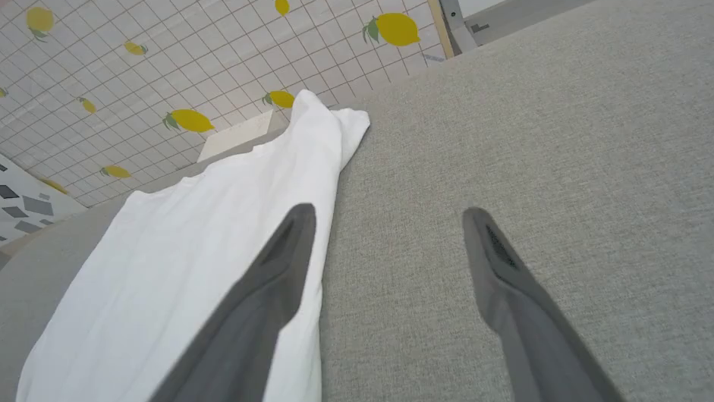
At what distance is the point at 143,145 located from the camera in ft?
3.494

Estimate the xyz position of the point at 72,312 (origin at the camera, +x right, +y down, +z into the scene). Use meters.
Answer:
(-0.266, 0.104, 0.366)

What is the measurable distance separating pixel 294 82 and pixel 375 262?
75.4cm

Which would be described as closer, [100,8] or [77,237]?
[77,237]

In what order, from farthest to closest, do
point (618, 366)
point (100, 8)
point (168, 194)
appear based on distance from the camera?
1. point (100, 8)
2. point (168, 194)
3. point (618, 366)

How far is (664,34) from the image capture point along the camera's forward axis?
0.852ft

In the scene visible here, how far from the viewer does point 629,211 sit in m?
0.192

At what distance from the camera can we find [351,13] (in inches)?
30.71

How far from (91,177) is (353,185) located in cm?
117.4

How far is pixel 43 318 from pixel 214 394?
474 mm

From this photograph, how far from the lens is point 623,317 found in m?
0.167

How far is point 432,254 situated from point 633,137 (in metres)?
0.142

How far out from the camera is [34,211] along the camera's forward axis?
1288 millimetres

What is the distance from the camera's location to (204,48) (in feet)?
2.781

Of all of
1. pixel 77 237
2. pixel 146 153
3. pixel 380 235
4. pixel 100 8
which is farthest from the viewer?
pixel 146 153

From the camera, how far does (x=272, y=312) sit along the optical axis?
0.082 metres

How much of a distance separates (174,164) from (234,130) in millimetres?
249

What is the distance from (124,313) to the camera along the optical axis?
0.328 metres

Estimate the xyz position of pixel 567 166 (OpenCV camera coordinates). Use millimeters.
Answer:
(131, -21, 225)

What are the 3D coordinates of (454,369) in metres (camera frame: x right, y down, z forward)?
(0.049, 0.084, 0.188)

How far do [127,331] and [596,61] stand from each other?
42.5 cm

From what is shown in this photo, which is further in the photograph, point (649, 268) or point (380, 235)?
point (380, 235)
